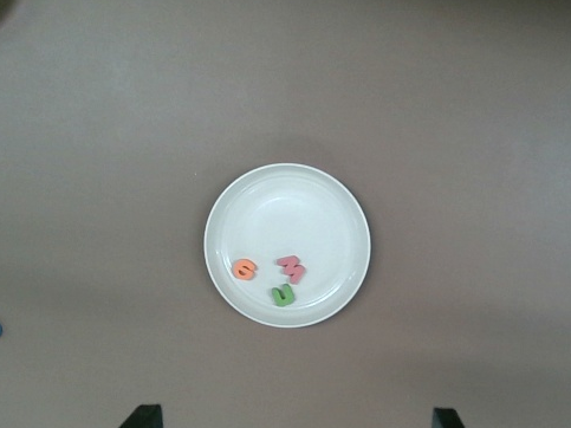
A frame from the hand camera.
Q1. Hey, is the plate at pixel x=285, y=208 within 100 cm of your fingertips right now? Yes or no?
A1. yes

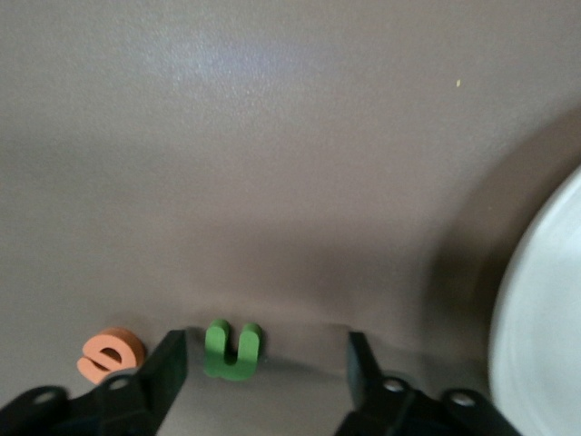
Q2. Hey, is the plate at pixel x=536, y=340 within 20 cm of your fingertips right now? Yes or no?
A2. yes

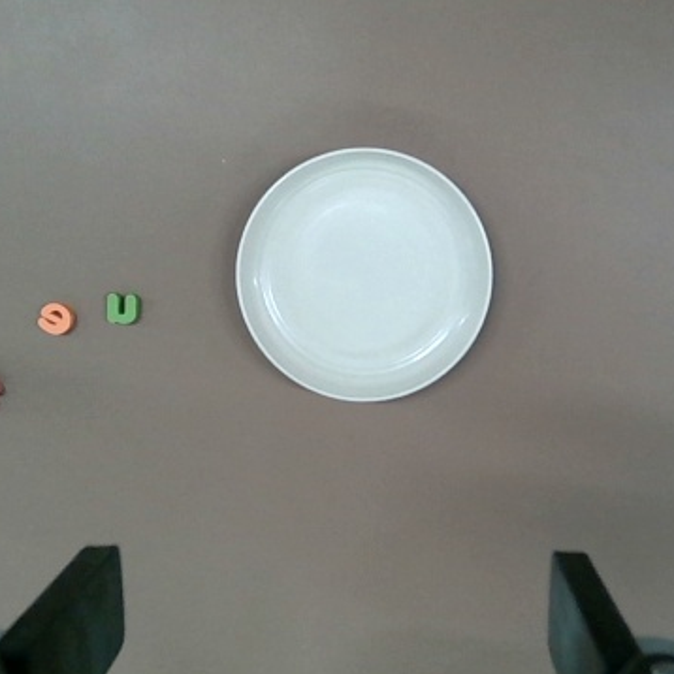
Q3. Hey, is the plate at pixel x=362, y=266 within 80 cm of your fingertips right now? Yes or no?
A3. yes

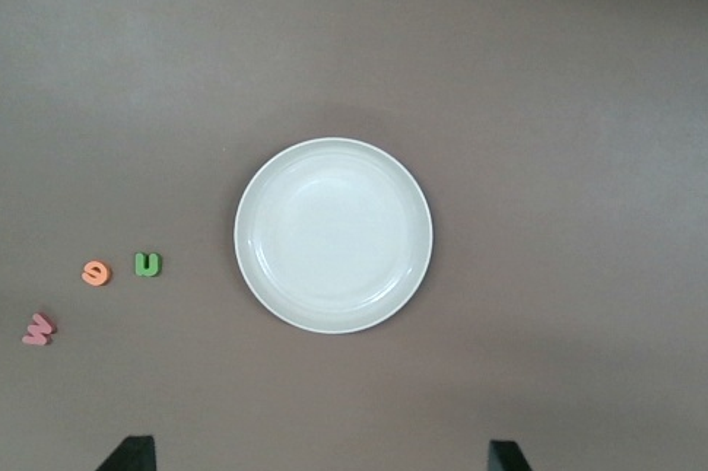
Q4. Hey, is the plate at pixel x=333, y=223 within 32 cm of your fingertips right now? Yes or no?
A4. no

